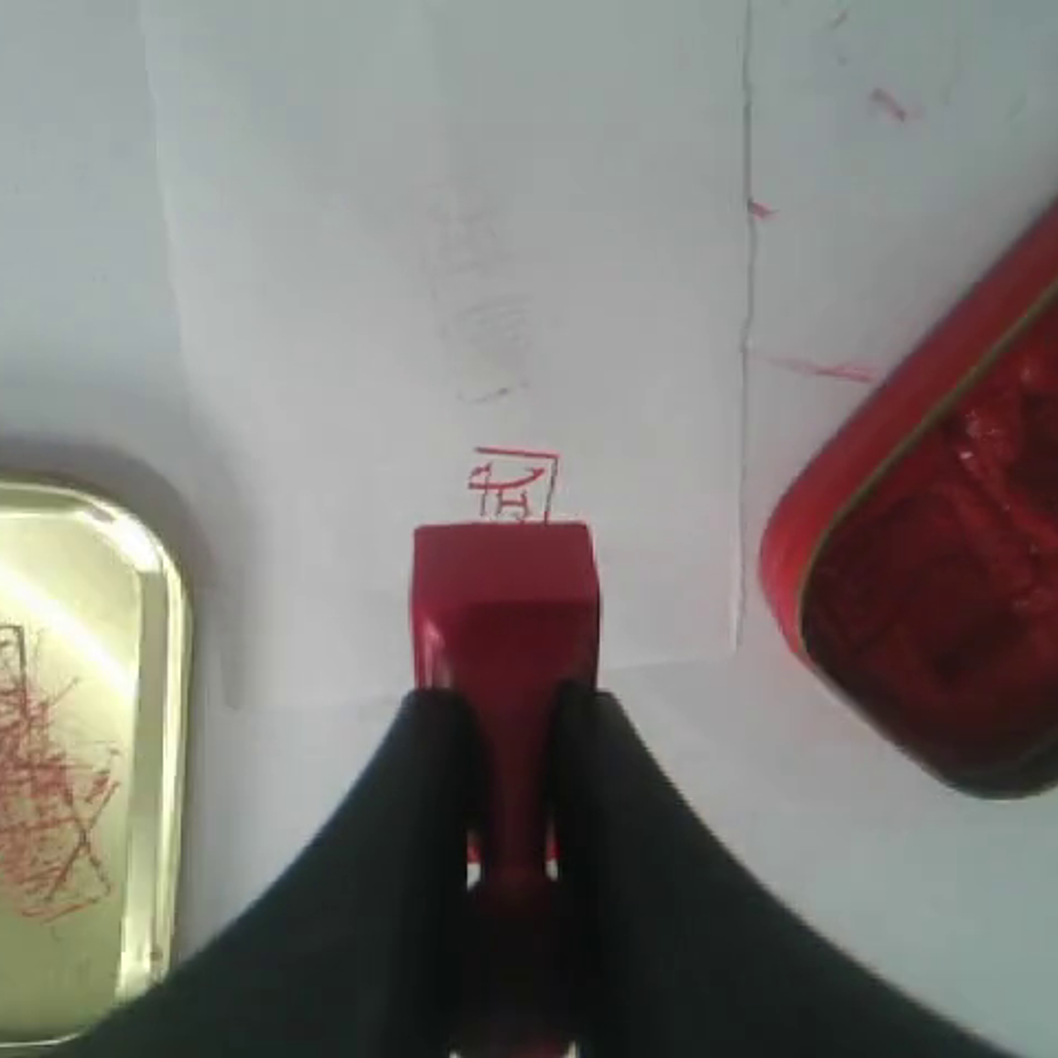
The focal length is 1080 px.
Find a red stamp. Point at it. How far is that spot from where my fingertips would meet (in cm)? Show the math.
Where the fingertips would meet: at (510, 769), depth ≈ 12.0 cm
Red stamp: at (514, 483), depth ≈ 21.0 cm
Forward = object depth - fingertip depth = 21.0 - 12.0 = 9.0 cm
Right of the fingertips ≈ 0.2 cm
Down from the fingertips ≈ -3.1 cm
Total distance = √(forward² + right² + down²) = √(9.0² + 0.2² + (-3.1)²) = 9.5 cm
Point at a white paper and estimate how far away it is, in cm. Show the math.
Location: (457, 219)
Opposite edges: (185, 354), (736, 348)
Size in the image = √((736 - 185)² + (354 - 348)²) = 551 px
True size ≈ 10.2 cm
Depth = focal length · true size / size in the image = 1080 · 10.2 / 551 = 20.0 cm
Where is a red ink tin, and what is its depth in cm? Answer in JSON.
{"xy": [986, 552], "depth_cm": 22.0}
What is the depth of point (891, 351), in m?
0.213
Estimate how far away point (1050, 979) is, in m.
0.267
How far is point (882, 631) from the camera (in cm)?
22.1
